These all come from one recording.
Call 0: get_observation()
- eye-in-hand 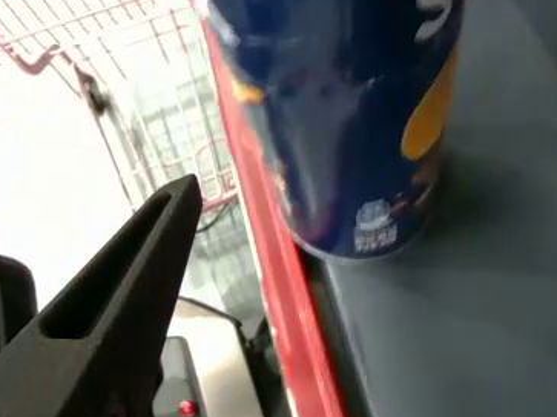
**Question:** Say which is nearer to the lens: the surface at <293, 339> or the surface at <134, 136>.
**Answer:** the surface at <293, 339>

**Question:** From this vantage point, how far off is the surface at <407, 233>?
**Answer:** roughly 184 millimeters

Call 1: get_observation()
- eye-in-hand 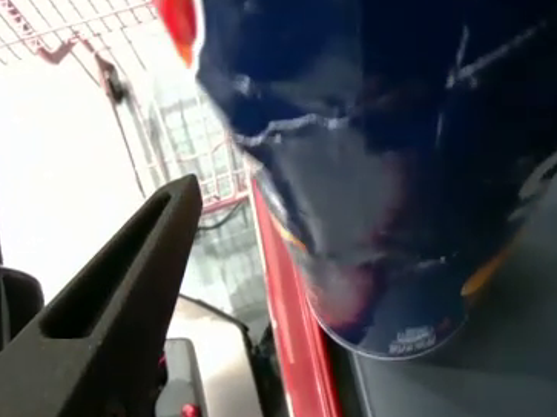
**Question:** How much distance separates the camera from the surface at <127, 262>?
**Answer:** roughly 100 millimeters

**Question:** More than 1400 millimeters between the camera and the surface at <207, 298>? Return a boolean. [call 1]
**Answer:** false

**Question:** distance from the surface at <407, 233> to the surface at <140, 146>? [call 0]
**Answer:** roughly 1173 millimeters

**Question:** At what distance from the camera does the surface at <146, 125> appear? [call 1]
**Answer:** roughly 1275 millimeters

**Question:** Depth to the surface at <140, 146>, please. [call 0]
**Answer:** roughly 1282 millimeters

